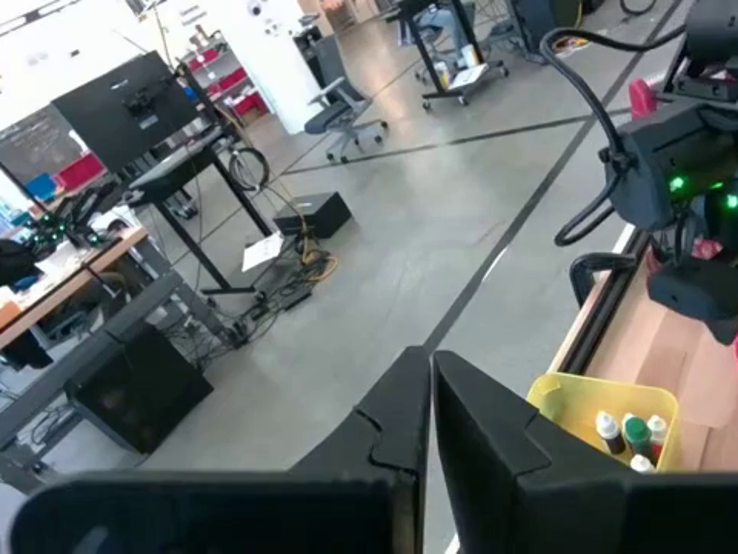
Along the camera's viewing axis, point (269, 82) is 5.29 metres out.
Relative to the camera, point (335, 397) sits at a depth of 2.13 metres.
Along the camera's viewing axis, point (300, 137) is 5.89 metres out.
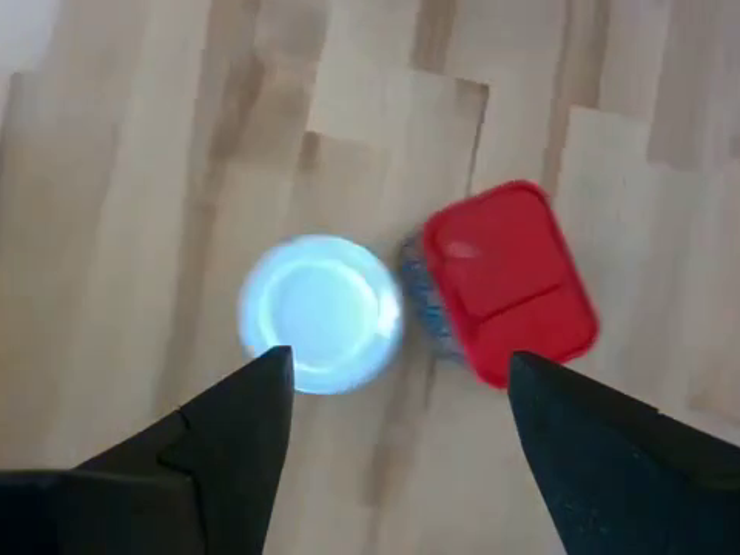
Along the camera's viewing axis, point (247, 327) is 0.14 metres out.
Relative to the camera, point (728, 181) sits at a depth of 0.27 metres.
Along the camera's viewing axis, point (148, 296) is 0.24 metres out.
